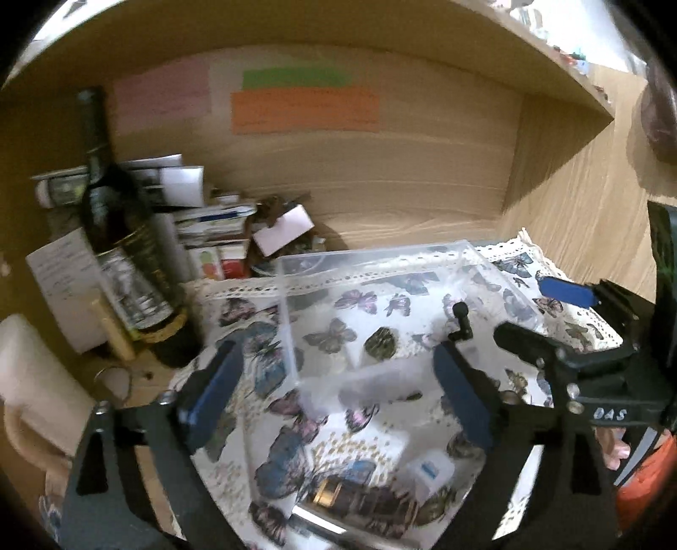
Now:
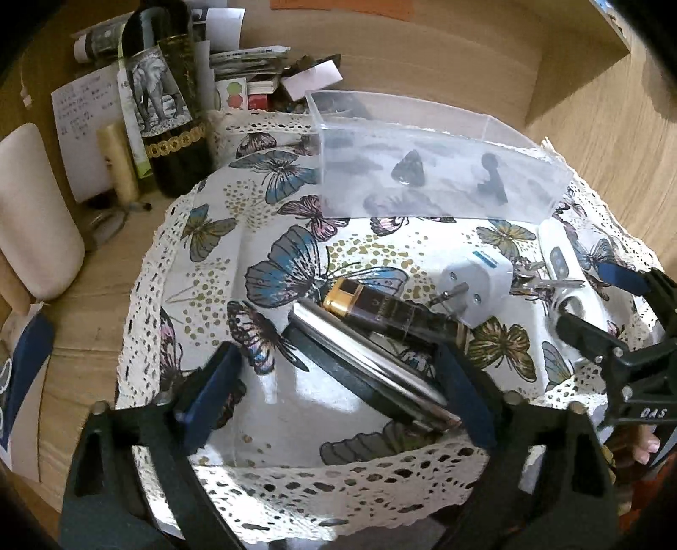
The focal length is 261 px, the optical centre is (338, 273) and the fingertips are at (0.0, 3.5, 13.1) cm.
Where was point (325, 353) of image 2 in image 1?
[317, 531]
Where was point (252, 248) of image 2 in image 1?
[254, 450]
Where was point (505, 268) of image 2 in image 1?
[446, 472]
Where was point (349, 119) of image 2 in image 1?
[319, 274]
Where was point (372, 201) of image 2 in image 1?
[346, 389]
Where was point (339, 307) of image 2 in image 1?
[324, 502]
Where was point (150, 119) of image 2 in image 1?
[134, 316]
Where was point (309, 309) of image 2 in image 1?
[304, 509]
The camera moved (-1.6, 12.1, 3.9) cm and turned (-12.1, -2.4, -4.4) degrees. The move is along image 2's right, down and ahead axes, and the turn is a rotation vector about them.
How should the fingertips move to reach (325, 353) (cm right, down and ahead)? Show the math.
In image 1: (317, 531)
Lens distortion: too large to triangulate
Estimated depth ≈ 11.5 cm
Right of the camera = (x − centre x) × depth / focal length = (325 − 338) × 11.5 / 261 = -0.6 cm
Down from the camera = (y − centre y) × depth / focal length = (353 − 273) × 11.5 / 261 = 3.5 cm
Offset = (right, down, depth) − fingertips = (-0.6, 3.5, 11.5) − (0.0, 3.5, 13.1) = (-0.6, 0.0, -1.6) cm
If I closed now, would that point be between the fingertips? yes
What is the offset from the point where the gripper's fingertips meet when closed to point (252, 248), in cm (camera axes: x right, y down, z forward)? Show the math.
In image 1: (254, 450)
Lens distortion: too large to triangulate
Estimated depth ≈ 16.3 cm
Right of the camera ≈ -5.6 cm
Down from the camera ≈ -1.6 cm
Offset = (right, down, depth) − fingertips = (-5.6, -1.6, 16.3) − (0.0, 3.5, 13.1) = (-5.6, -5.1, 3.2) cm
If I closed now, would that point be between the fingertips? no
